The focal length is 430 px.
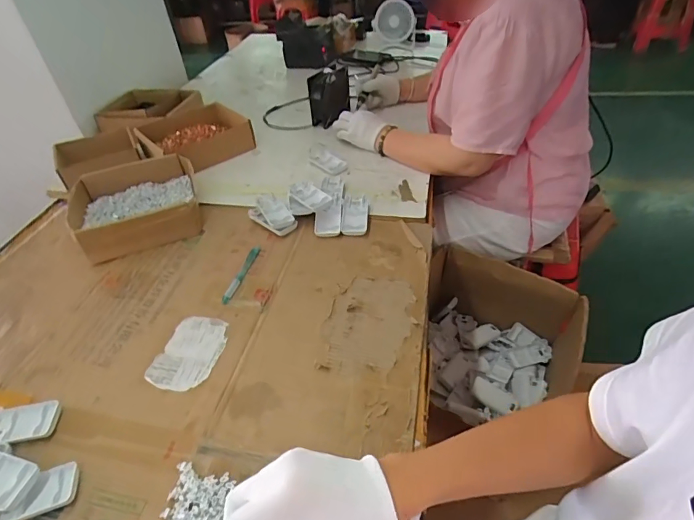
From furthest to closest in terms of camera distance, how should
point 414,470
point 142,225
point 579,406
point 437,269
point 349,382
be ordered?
point 437,269 → point 142,225 → point 349,382 → point 579,406 → point 414,470

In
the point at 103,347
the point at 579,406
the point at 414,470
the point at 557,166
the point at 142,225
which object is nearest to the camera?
the point at 414,470

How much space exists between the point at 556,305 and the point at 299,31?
1.010 metres

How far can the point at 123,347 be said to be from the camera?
0.586 meters

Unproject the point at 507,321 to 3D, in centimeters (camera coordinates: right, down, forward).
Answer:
(35.1, 13.6, 93.5)

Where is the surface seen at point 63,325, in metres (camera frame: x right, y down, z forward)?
(-0.415, 0.095, 0.626)

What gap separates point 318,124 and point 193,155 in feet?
0.971

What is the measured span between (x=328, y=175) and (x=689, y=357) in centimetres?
66.6

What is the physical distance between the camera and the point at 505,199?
0.835 m

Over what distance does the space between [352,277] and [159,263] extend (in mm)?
320

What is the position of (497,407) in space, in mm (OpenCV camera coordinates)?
(280, 275, 796)

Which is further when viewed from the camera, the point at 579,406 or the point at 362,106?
the point at 362,106

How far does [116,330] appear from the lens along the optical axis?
0.608 metres

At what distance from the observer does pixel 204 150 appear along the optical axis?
36.89 inches

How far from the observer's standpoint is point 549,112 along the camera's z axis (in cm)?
75.9

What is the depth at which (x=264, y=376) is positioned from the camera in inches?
21.24

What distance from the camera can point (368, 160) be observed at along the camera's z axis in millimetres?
898

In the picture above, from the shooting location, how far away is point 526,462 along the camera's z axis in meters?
0.384

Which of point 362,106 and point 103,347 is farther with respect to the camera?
point 362,106

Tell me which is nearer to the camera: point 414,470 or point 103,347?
point 414,470

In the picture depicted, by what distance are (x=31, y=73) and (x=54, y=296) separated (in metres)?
0.541

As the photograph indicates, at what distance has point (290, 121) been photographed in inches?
40.57

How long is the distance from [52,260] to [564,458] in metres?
0.807
